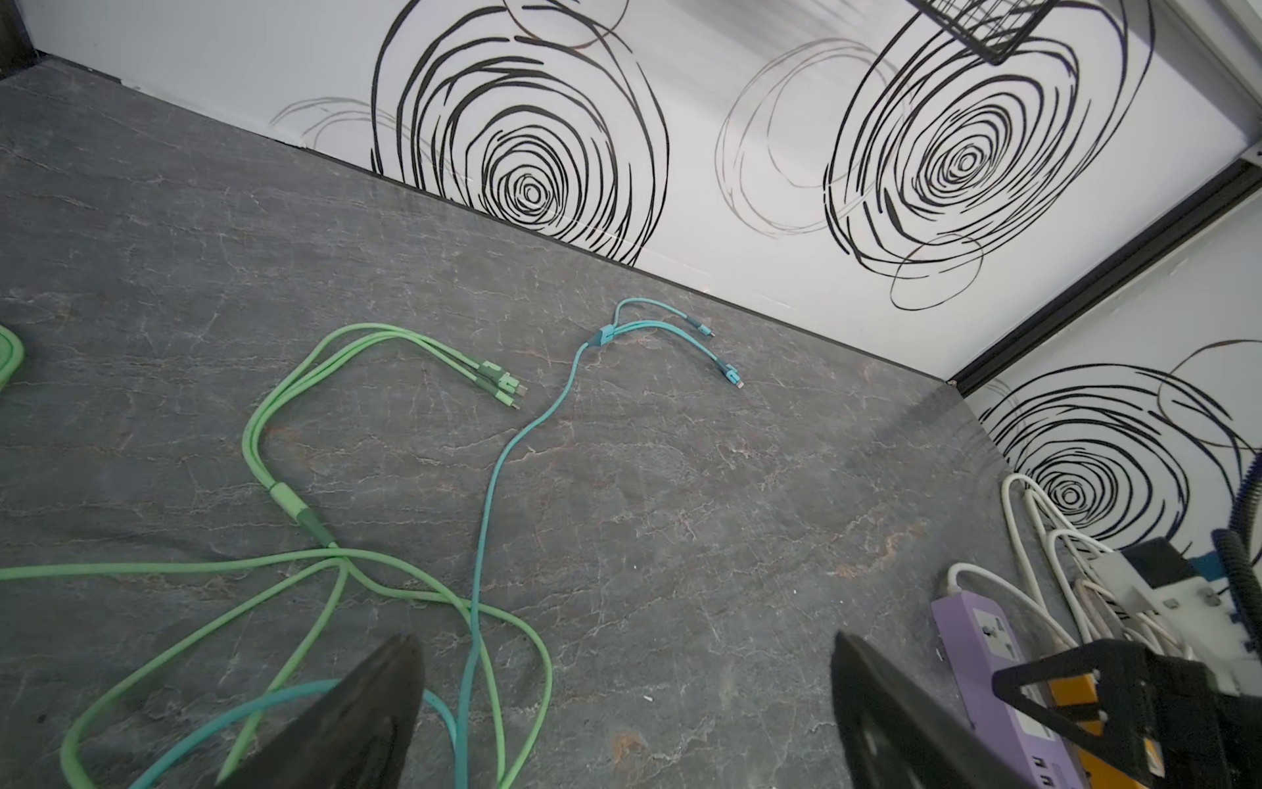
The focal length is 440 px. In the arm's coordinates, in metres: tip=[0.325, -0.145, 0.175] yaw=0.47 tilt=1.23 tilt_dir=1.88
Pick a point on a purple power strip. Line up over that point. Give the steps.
Purple power strip: at (979, 639)
Going straight down, the gripper lands at: (471, 751)
Error right in the picture ≈ 0.378 m
Error up in the picture ≈ 0.076 m
Picture right, in the arm's axes = (cos(yaw), sin(yaw)) = (cos(0.47), sin(0.47)) = (0.892, 0.453)
Picture up, in the arm's axes = (-sin(yaw), cos(yaw)) = (-0.453, 0.892)
Move = error right × picture right + error up × picture up = 0.378 × (0.892, 0.453) + 0.076 × (-0.453, 0.892) = (0.303, 0.239) m
Target = tip + move = (0.325, -0.145) + (0.303, 0.239) = (0.628, 0.094) m
Length of the move = √(0.303² + 0.239²) = 0.386 m
Lined up before the move (within 0.02 m)? 0.386 ≥ 0.02, so no
